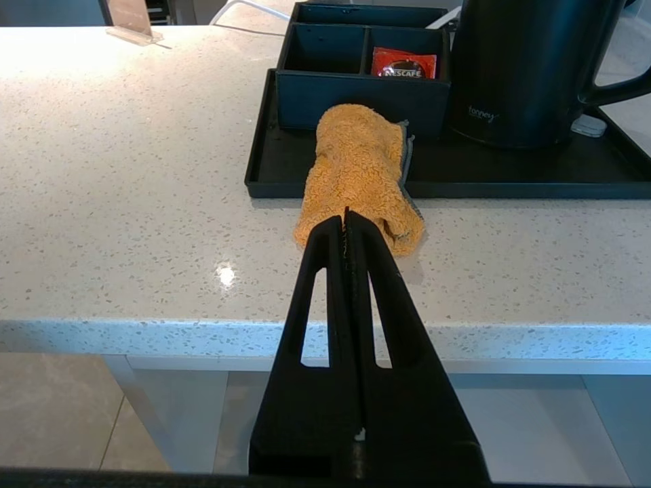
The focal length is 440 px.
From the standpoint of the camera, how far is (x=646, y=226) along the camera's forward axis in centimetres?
33.9

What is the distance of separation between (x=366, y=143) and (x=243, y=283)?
0.433 ft

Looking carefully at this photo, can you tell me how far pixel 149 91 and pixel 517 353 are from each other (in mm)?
456

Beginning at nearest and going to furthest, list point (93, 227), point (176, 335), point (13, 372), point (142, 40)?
point (176, 335) → point (93, 227) → point (142, 40) → point (13, 372)

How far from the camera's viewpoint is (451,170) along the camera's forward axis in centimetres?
38.8

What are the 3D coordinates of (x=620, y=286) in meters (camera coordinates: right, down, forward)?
(0.195, 0.028, 0.295)

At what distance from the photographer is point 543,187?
1.158ft

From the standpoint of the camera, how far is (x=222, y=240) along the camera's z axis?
0.319 m

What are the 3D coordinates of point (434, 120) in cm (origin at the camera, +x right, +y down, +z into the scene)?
(10.0, -11.5, 40.8)

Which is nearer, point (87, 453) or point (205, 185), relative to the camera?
point (205, 185)

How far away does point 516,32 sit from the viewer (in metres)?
0.353

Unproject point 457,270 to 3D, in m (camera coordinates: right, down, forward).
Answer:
(0.090, 0.018, 0.302)

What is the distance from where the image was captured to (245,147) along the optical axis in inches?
16.05

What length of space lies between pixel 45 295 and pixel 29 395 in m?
1.062

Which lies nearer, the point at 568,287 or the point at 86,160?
the point at 568,287

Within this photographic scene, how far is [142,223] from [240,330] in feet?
0.424

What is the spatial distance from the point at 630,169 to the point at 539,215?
0.389 feet

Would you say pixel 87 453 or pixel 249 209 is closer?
pixel 249 209

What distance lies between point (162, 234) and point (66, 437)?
982 mm

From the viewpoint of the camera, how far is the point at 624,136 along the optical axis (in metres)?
0.407

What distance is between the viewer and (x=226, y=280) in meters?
0.292

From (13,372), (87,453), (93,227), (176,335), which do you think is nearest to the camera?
(176,335)

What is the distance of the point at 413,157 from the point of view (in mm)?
402
